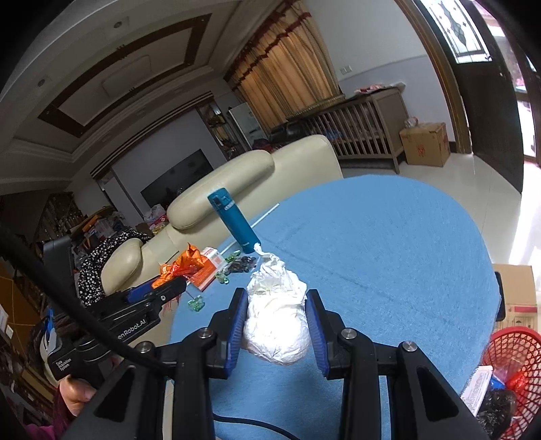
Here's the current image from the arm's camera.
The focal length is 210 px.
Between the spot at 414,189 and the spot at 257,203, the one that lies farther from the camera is the spot at 257,203.
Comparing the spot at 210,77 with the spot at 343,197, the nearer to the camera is the spot at 343,197.
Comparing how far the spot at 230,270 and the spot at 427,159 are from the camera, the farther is the spot at 427,159.
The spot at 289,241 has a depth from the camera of 59.4 centimeters.
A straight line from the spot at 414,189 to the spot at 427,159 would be 167.6 centimeters long.
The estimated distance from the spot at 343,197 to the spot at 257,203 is 38.6 centimeters.
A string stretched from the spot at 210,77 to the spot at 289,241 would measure 478.4 centimeters.
